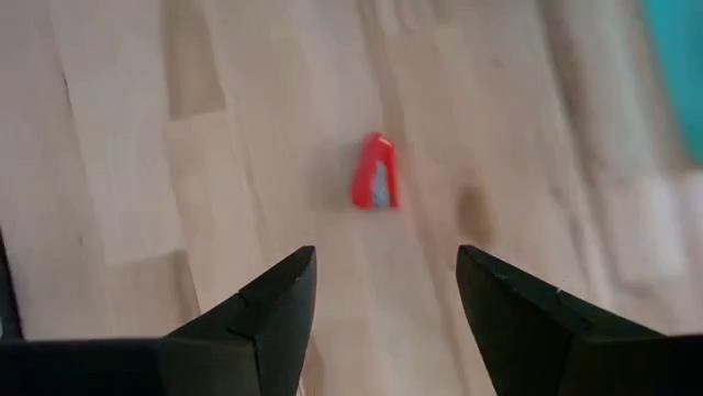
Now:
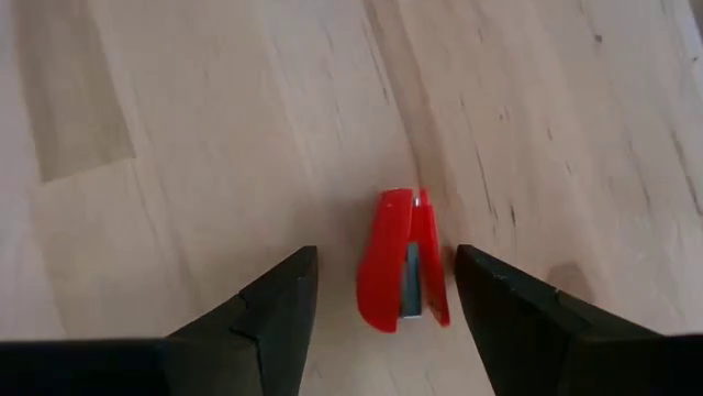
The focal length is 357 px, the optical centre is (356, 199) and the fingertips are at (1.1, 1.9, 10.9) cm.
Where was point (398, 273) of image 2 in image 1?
[374, 185]
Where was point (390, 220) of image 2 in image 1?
[370, 157]
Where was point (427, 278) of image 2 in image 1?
[389, 183]
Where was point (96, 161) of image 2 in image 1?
[205, 108]
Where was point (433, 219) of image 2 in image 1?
[394, 153]
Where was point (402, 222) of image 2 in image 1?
[377, 158]
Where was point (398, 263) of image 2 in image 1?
[374, 180]
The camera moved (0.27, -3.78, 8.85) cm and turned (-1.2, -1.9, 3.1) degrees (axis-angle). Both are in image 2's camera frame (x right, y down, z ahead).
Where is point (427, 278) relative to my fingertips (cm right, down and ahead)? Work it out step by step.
In image 1: (389, 183)
Lens distortion: small
With the camera's turn undone = (389, 183) rotated by (1.2, 1.9, -3.1) degrees = (400, 173)
Shift in y = 173 - 278 = -105 px
Pixels from centre = 173 - 199 = -26 px
Depth = (focal length · move down - pixels from centre · move ahead) / shift = (357 · (-3.78) - (-26) · 8.85) / (-105) = (-1349.46 - (-230.1)) / (-105) = -1119.36 / (-105) = 10.7 cm
Right of the camera = (x - centre x) · depth / focal length = (427 - 356) · 10.7 / 357 = 2.1 cm
Down from the camera = (y - centre y) · depth / focal length = (278 - 199) · 10.7 / 357 = 2.4 cm
Offset = (right, down, depth) - fingertips = (2.1, 2.4, 10.7) - (1.1, 1.9, 10.9) = (1.0, 0.5, -0.2) cm
Between the fingers? yes
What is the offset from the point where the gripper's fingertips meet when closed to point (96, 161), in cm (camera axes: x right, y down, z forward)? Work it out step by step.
In image 1: (205, 108)
Lens distortion: small
With the camera's turn undone = (205, 108) rotated by (1.2, 1.9, -3.1) degrees = (213, 109)
Shift in x = 213 - 96 = 117 px
Pixels from centre = 213 - 356 = -143 px
Depth = (focal length · move right - pixels from centre · move ahead) / shift = (357 · 0.27 - (-143) · 8.85) / 117 = (96.39 - (-1265.55)) / 117 = 1361.94 / 117 = 11.6 cm
Right of the camera = (x - centre x) · depth / focal length = (96 - 356) · 11.6 / 357 = -8.4 cm
Down from the camera = (y - centre y) · depth / focal length = (161 - 199) · 11.6 / 357 = -1.2 cm
Offset = (right, down, depth) - fingertips = (-8.4, -1.2, 11.6) - (1.1, 1.9, 10.9) = (-9.5, -3.1, 0.7) cm
Between the fingers? no
